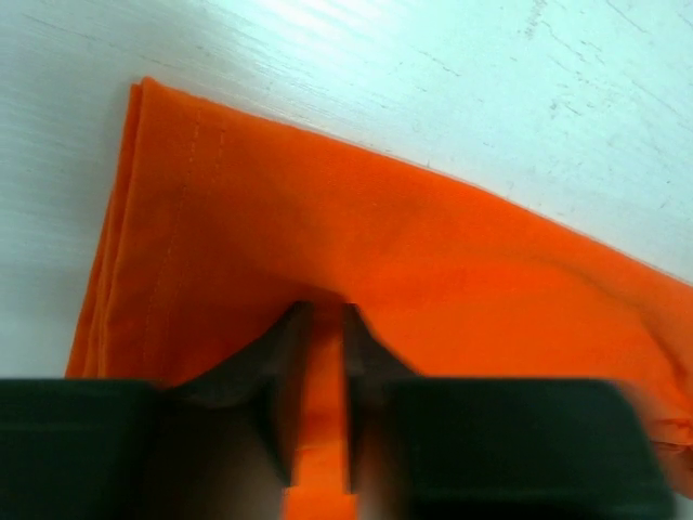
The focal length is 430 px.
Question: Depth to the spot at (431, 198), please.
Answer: approx. 14.2 centimeters

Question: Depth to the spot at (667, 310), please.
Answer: approx. 22.0 centimeters

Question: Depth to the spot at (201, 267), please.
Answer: approx. 12.7 centimeters

